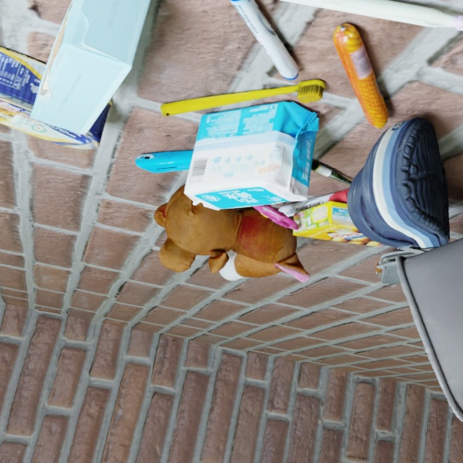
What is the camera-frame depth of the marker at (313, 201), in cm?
97.0
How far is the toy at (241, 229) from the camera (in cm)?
101.6
